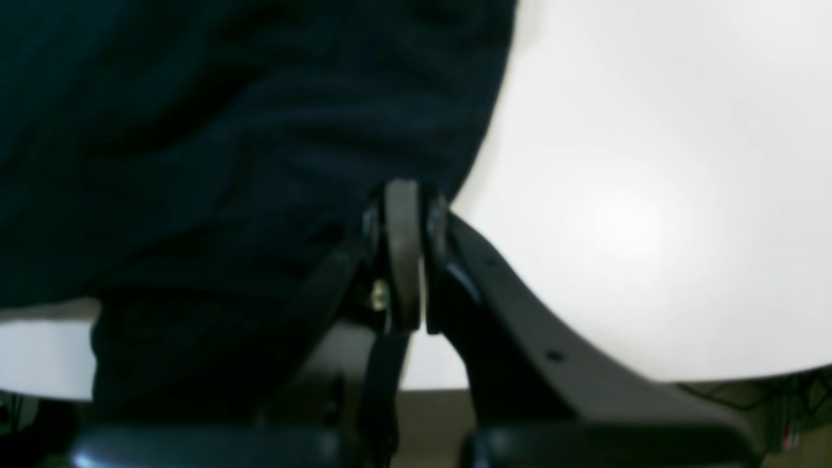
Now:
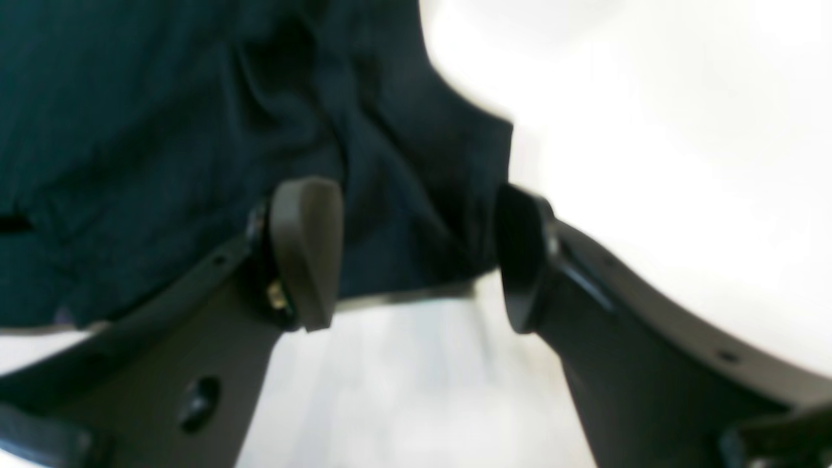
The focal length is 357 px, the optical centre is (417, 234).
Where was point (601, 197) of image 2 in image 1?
[618, 52]
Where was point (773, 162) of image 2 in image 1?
[743, 40]
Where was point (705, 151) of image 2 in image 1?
[698, 26]
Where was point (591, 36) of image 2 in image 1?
out of view
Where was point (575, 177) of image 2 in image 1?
[600, 34]
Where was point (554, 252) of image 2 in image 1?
on the gripper
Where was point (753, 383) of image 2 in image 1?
on the gripper
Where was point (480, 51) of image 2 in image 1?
out of view
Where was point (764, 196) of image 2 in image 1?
[734, 64]
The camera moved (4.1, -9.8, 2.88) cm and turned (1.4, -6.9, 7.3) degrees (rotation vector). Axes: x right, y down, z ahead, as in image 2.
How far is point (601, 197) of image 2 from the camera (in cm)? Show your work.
In image 1: (618, 52)
Lens distortion: small
Corrected for the turn = (618, 52) rotated by (-1.4, 6.9, -7.3) degrees = (649, 21)
Shift in y = 21 − 197 = -176 px
Pixels from centre = 21 − 234 = -213 px
Depth = (focal length × move down − pixels from centre × move ahead) / shift = (357 × (-9.8) − (-213) × 2.88) / (-176) = (-3498.6 − (-613.44)) / (-176) = -2885.16 / (-176) = 16.4 cm
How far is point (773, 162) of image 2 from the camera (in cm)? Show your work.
In image 1: (743, 40)
Lens distortion: small
Corrected for the turn = (743, 40) rotated by (-1.4, 6.9, -7.3) degrees = (794, -19)
Shift in y = -19 − 162 = -181 px
Pixels from centre = -19 − 234 = -253 px
Depth = (focal length × move down − pixels from centre × move ahead) / shift = (357 × (-9.8) − (-253) × 2.88) / (-181) = (-3498.6 − (-728.64)) / (-181) = -2769.96 / (-181) = 15.3 cm
